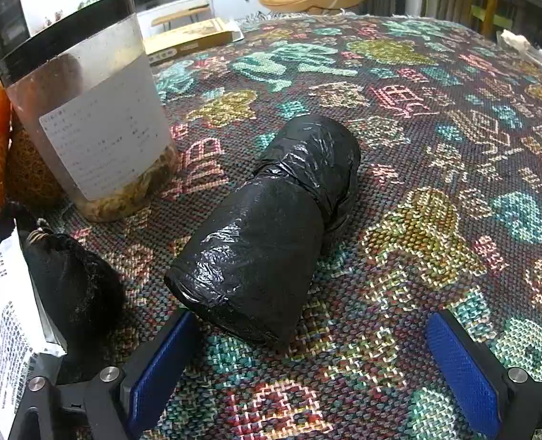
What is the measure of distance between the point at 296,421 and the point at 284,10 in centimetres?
195.5

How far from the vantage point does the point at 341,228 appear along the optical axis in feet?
0.427

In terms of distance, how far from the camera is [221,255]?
9.1 cm

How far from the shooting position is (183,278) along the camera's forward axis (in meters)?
0.088

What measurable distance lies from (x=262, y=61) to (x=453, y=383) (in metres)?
0.320

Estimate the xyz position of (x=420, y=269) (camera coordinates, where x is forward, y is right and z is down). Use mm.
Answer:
(116, 65, 22)

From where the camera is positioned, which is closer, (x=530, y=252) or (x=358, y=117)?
(x=530, y=252)

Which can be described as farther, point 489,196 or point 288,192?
point 489,196

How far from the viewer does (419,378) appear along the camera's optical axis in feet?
0.290

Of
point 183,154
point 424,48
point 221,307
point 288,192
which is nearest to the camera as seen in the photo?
point 221,307

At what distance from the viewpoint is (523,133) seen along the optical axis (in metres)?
0.179

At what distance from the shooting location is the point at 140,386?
6.6cm

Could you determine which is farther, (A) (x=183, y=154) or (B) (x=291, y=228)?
(A) (x=183, y=154)

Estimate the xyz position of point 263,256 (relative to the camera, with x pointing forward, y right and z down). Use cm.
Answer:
(9.3, -0.2, 1.1)

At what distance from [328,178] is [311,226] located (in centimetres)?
2.5

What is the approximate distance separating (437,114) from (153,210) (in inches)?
8.56

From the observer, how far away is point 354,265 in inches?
4.89

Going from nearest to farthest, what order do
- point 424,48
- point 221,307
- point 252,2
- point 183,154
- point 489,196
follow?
point 221,307, point 489,196, point 183,154, point 424,48, point 252,2

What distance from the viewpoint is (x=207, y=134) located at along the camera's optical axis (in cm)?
20.5

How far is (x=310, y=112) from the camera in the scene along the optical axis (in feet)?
0.684

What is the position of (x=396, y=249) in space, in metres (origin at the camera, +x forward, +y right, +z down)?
(0.124, 0.056, 0.013)

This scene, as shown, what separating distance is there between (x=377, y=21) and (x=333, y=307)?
509 mm

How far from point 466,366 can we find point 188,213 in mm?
146
